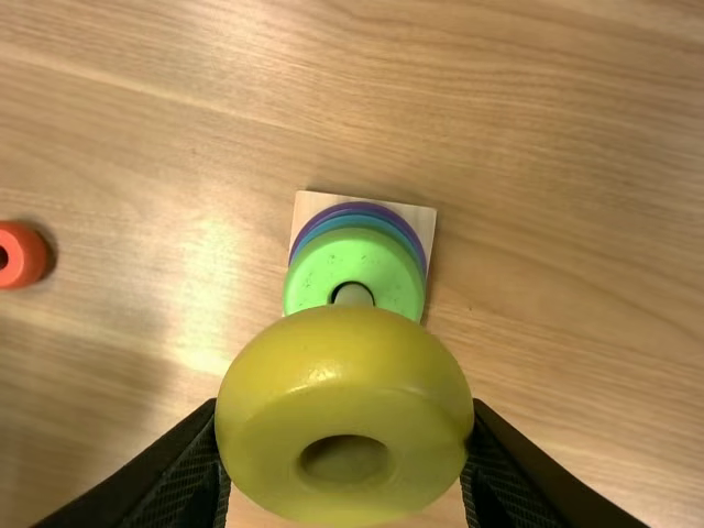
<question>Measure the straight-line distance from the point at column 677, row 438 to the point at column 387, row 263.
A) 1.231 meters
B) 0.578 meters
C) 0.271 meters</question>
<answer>C</answer>
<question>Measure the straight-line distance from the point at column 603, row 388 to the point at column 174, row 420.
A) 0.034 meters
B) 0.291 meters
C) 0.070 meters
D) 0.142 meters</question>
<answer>B</answer>
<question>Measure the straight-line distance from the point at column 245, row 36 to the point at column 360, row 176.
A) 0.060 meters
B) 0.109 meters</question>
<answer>B</answer>
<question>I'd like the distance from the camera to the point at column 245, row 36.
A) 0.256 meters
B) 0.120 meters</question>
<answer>A</answer>
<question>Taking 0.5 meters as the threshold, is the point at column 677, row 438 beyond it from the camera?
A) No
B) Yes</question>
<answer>A</answer>
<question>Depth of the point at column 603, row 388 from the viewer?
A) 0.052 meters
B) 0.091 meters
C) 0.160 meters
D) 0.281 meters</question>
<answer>D</answer>
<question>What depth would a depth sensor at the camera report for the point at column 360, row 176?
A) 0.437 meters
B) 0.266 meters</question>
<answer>B</answer>
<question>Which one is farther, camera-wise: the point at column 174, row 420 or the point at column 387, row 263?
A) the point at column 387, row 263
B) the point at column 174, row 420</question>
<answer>B</answer>
